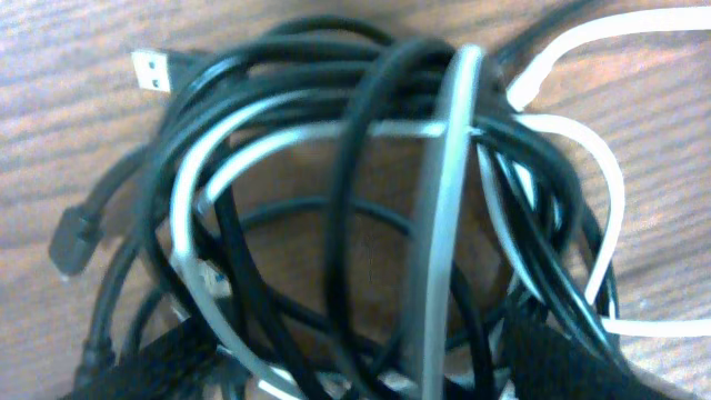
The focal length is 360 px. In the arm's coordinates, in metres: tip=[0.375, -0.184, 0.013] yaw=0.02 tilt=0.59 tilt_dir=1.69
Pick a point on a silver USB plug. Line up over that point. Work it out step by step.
Silver USB plug: pixel (153, 71)
Going straight down, the gripper lands at: (359, 312)
Offset right in the picture ~ -0.075 m
Offset up in the picture ~ 0.083 m
Picture right, in the arm's axes = (cos(yaw), sin(yaw)) = (cos(0.02), sin(0.02)) = (1.000, 0.020)
Picture up, in the arm's axes = (-sin(yaw), cos(yaw)) = (-0.020, 1.000)
Move = offset right * picture right + offset up * picture up = -0.075 * (1.000, 0.020) + 0.083 * (-0.020, 1.000) = (-0.077, 0.082) m
New position = tip + move = (0.375, -0.184) + (-0.077, 0.082) = (0.298, -0.102) m
Length of the move = sqrt((-0.077)**2 + 0.082**2) = 0.112 m
Lined up already (within 0.02 m)? 0.112 >= 0.02, so no
